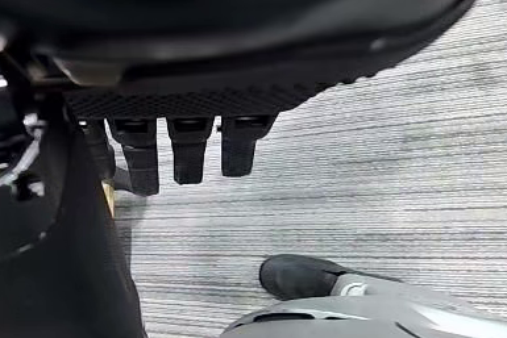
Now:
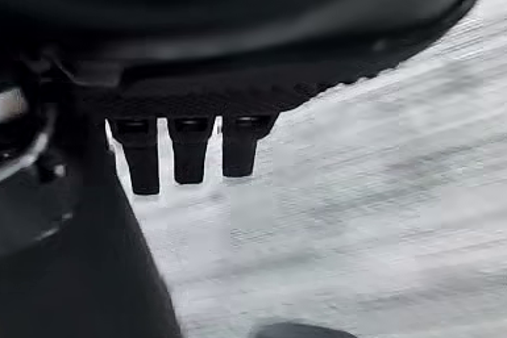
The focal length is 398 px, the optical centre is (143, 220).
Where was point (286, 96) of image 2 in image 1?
on the gripper
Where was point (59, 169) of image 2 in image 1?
on the gripper
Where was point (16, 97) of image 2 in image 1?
moved
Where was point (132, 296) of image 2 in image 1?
on the gripper
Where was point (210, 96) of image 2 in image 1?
on the gripper
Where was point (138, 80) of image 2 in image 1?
on the gripper
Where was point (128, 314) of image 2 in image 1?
on the gripper
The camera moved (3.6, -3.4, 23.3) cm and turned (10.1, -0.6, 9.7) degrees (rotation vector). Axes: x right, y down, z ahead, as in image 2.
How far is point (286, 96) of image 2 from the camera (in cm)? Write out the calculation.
Same point in image 1: it moves with the camera, so can't triangulate
Depth ≈ 6.8 cm
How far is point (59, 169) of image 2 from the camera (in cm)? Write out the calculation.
Same point in image 1: it moves with the camera, so can't triangulate
Depth ≈ 6.0 cm
